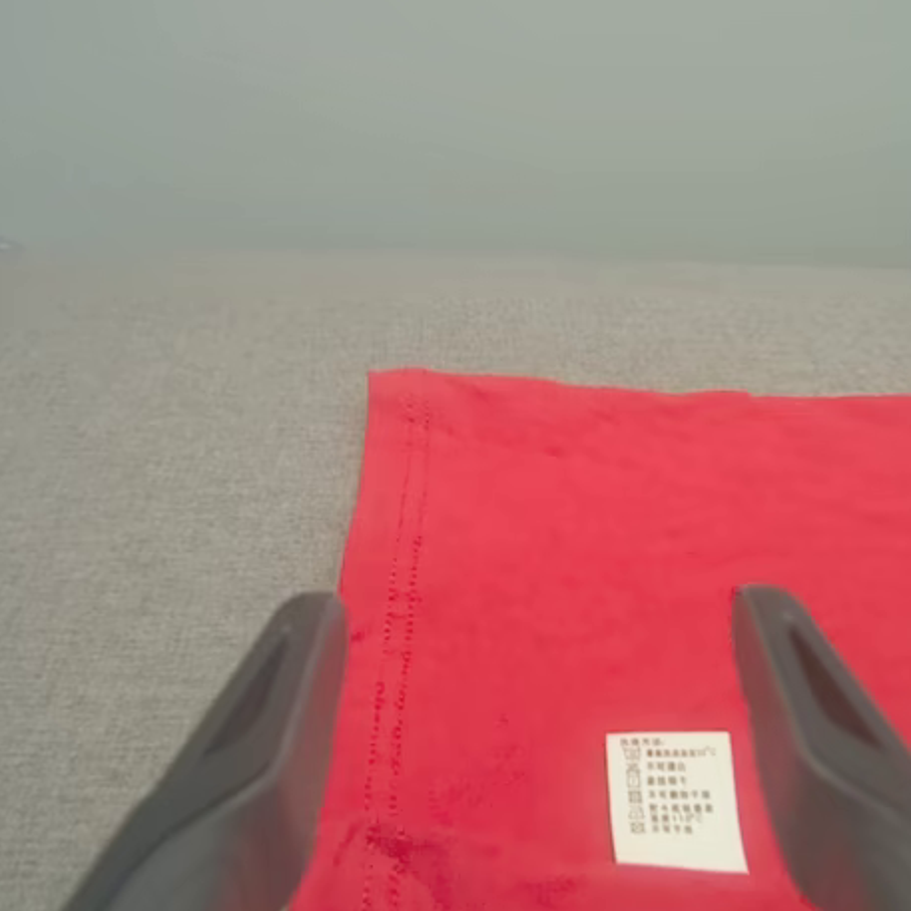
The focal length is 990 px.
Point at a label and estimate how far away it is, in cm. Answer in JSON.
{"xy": [676, 820], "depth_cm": 19.4}
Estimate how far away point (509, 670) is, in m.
0.225
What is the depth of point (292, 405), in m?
0.315
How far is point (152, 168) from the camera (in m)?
0.664
